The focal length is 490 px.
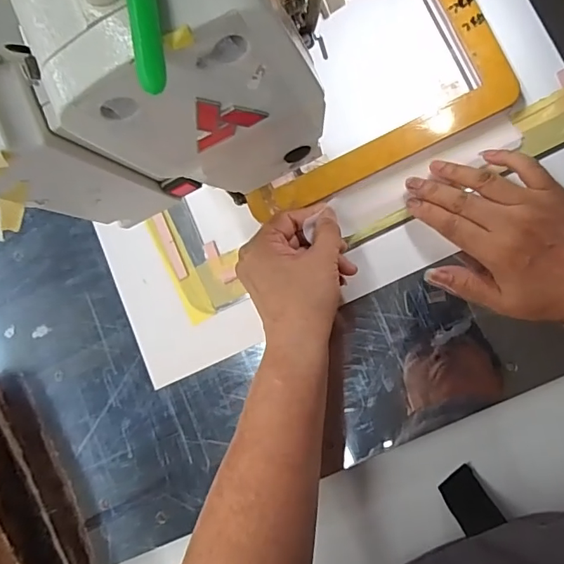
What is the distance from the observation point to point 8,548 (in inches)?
18.10

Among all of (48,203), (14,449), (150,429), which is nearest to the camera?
(48,203)

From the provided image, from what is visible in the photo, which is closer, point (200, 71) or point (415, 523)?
point (200, 71)

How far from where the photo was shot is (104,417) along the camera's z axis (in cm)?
46.8

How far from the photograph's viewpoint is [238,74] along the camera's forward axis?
0.20 m

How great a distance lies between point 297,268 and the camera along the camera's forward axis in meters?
0.35

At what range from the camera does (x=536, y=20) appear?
1.222ft

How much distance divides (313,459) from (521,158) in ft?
0.86

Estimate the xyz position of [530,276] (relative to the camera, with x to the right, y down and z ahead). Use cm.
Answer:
(17.7, -0.4, 32.8)

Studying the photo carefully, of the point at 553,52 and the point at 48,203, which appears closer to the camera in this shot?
the point at 48,203

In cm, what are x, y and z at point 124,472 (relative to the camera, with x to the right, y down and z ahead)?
(-13.3, 16.5, 46.0)

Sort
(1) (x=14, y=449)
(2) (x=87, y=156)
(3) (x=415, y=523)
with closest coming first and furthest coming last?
(2) (x=87, y=156) < (3) (x=415, y=523) < (1) (x=14, y=449)

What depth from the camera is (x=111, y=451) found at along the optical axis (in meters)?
0.47

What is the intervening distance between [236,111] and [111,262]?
11.31 inches

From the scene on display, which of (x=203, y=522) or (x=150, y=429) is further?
(x=150, y=429)

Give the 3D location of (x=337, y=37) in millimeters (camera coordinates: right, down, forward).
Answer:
(52, -222, 428)

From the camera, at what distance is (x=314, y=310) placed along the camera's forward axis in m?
0.34

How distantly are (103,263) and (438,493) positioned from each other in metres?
0.36

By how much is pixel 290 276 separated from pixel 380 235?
0.341 feet

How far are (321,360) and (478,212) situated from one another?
0.513 ft

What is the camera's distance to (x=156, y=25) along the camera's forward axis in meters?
0.17

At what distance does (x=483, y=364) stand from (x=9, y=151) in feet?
2.49

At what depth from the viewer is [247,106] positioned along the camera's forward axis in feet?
0.73
